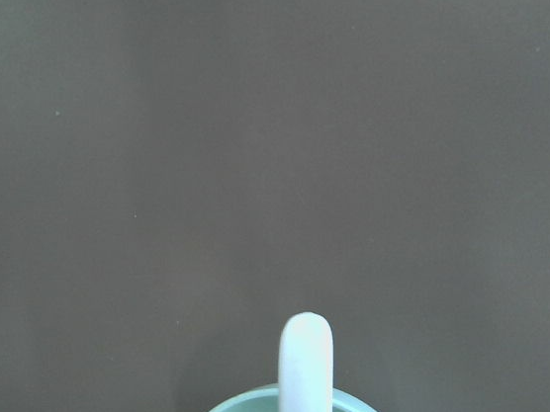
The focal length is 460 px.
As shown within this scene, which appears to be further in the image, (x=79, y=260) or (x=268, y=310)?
(x=79, y=260)

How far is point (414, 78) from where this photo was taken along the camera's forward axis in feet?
0.824

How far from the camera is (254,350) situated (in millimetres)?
279

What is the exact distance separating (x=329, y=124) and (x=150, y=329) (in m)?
0.175

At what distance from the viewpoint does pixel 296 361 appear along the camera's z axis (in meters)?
0.133

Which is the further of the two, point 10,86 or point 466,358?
point 10,86

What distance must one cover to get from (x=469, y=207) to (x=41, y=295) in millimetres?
291

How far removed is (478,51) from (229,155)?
0.485 feet

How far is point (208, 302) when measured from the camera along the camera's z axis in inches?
11.32

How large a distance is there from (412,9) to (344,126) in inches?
2.82

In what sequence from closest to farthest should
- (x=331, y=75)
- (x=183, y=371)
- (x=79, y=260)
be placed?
(x=331, y=75) → (x=183, y=371) → (x=79, y=260)

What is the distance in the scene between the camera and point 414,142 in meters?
0.251

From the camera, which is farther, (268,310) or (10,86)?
(10,86)

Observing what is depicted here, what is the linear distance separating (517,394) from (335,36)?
8.54 inches

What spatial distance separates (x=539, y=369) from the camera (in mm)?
234

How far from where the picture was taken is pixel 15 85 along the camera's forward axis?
0.331m

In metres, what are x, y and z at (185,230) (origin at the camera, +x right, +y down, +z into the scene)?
(-0.057, 0.016, 0.292)

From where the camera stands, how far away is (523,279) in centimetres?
23.6

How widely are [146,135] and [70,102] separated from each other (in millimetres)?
66

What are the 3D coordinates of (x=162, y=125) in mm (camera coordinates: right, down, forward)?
(-73, -52, 296)

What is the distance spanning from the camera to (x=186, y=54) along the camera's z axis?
291 mm

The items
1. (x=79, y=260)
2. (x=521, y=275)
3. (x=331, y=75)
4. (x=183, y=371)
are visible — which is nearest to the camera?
(x=521, y=275)

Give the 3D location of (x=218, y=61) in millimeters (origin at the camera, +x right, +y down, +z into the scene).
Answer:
(-35, -89, 285)
